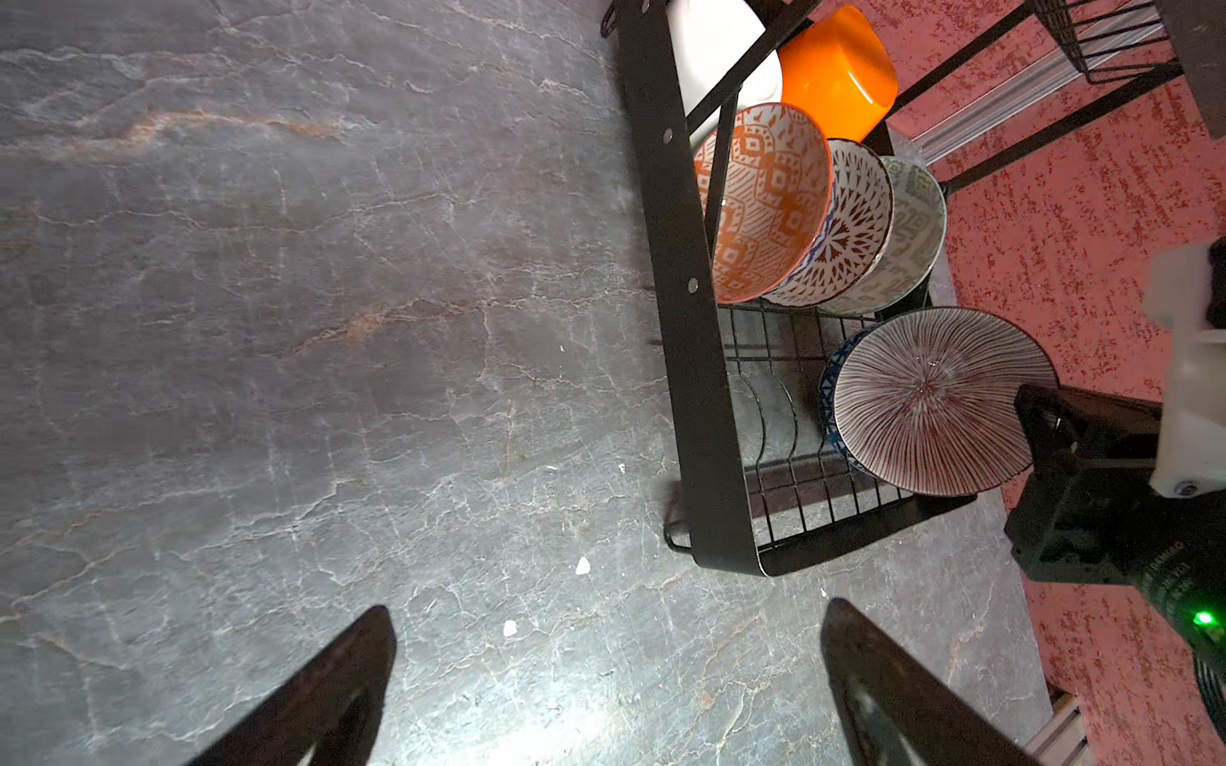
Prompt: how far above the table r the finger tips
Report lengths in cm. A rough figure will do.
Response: roughly 15 centimetres

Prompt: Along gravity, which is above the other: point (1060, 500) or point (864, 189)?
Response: point (1060, 500)

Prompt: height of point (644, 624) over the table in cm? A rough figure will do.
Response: roughly 0 centimetres

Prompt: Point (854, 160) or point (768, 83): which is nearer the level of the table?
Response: point (768, 83)

